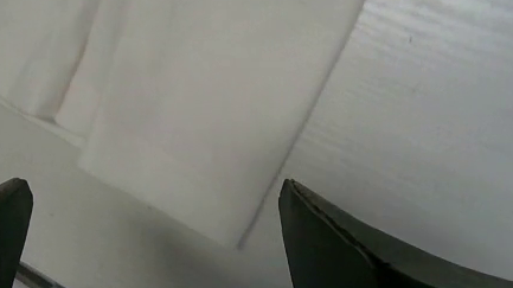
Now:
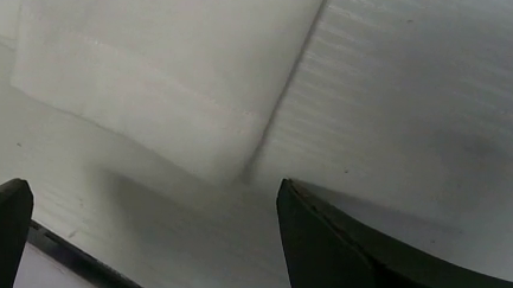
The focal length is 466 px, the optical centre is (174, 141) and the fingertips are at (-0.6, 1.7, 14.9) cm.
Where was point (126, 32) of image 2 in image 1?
[167, 137]
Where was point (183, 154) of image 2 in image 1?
[198, 221]
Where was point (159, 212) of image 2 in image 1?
[169, 272]
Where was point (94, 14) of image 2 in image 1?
[146, 124]
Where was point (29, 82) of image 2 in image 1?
[93, 164]
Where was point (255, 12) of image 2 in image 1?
[256, 134]
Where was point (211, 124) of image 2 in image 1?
[220, 202]
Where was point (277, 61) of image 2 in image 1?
[268, 165]
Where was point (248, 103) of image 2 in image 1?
[246, 189]
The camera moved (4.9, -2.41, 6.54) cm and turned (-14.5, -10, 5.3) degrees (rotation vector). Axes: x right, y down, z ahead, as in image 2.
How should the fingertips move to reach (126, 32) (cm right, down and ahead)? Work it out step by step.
Match in image 1: (167, 137)
Lens distortion: small
Corrected for the turn = (167, 137) rotated by (14.5, 10, -5.3) degrees = (244, 12)
Disparity in x = 244 − 126 = 118 px
Pixels from centre = 244 − 174 = 70 px
Depth = (focal length × move right − pixels from centre × move ahead) / disparity = (466 × 4.9 − 70 × 6.54) / 118 = (2283.4 − 457.8) / 118 = 1825.6 / 118 = 15.5 cm
Right of the camera = (x − centre x) × depth / focal length = (126 − 174) × 15.5 / 466 = -1.6 cm
Down from the camera = (y − centre y) × depth / focal length = (32 − 141) × 15.5 / 466 = -3.6 cm
From the fingertips = (right, down, depth) − fingertips = (-1.6, -3.6, 15.5) − (-0.6, 1.7, 14.9) = (-1.0, -5.3, 0.6) cm
Would closing now pinch that exact spot? no
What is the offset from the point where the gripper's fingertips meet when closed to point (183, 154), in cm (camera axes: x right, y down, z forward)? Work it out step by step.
Match in image 1: (198, 221)
Lens distortion: small
Corrected for the turn = (198, 221) rotated by (14.5, 10, -5.3) degrees = (283, 96)
Disparity in x = 283 − 183 = 100 px
Pixels from centre = 283 − 174 = 109 px
Depth = (focal length × move right − pixels from centre × move ahead) / disparity = (466 × 4.9 − 109 × 6.54) / 100 = (2283.4 − 712.86) / 100 = 1570.54 / 100 = 15.7 cm
Right of the camera = (x − centre x) × depth / focal length = (183 − 174) × 15.7 / 466 = 0.3 cm
Down from the camera = (y − centre y) × depth / focal length = (154 − 141) × 15.7 / 466 = 0.4 cm
From the fingertips = (right, down, depth) − fingertips = (0.3, 0.4, 15.7) − (-0.6, 1.7, 14.9) = (0.9, -1.3, 0.8) cm
Would closing now pinch that exact spot? maybe
